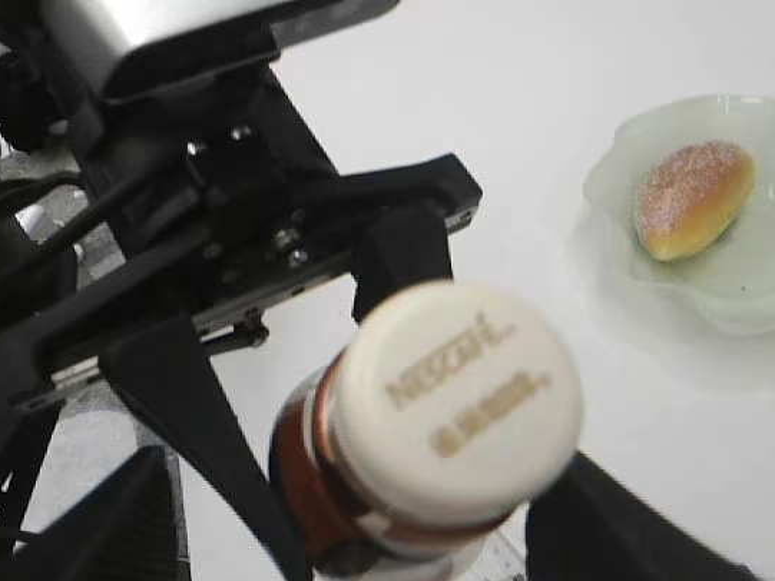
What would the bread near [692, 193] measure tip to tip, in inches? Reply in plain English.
In the real world, the longest dimension of the bread near [692, 193] is about 4.1 inches.

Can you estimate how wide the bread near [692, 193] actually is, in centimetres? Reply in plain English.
For the bread near [692, 193], the width is 6.9 centimetres.

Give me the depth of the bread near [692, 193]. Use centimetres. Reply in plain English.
The bread near [692, 193] appears at a camera distance of 52.9 centimetres.

